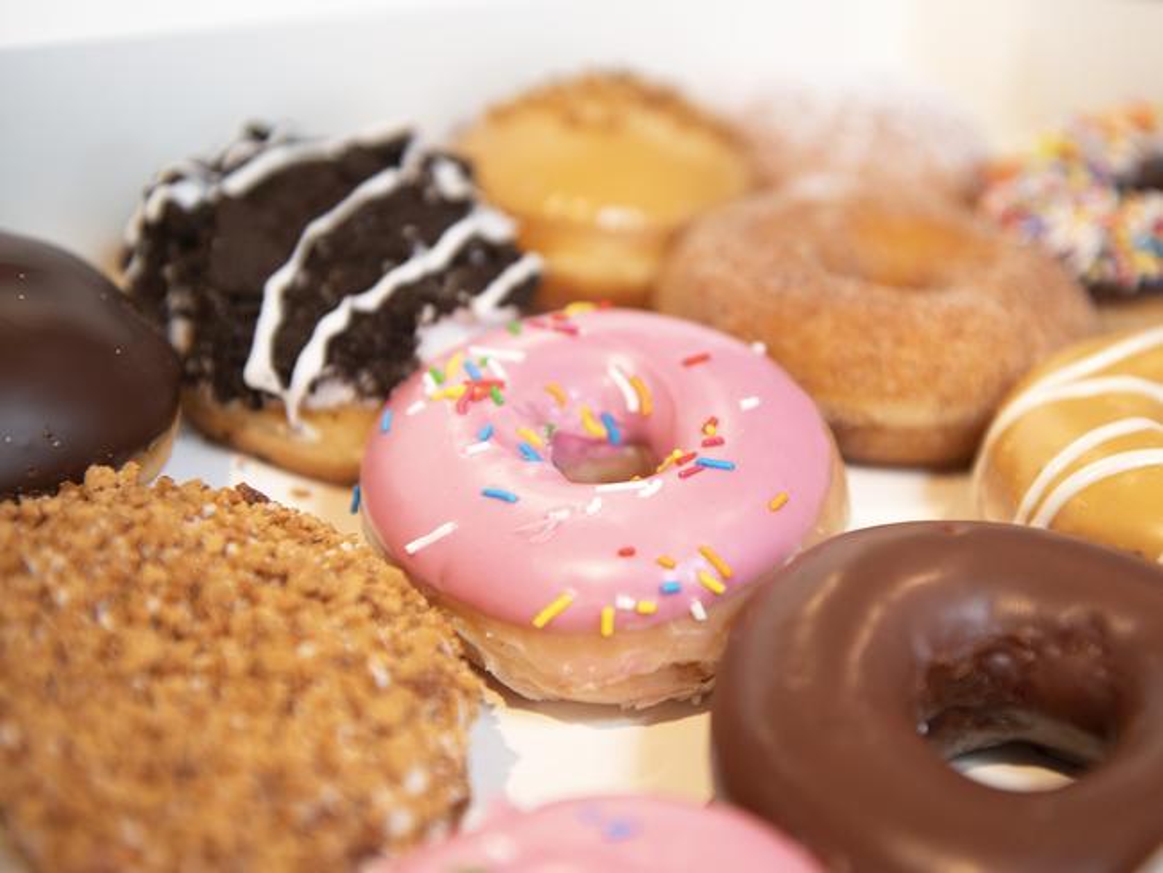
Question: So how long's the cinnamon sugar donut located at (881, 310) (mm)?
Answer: Estimated 88 millimeters.

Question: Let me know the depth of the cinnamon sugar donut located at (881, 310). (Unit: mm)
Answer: Estimated at 391 millimeters.

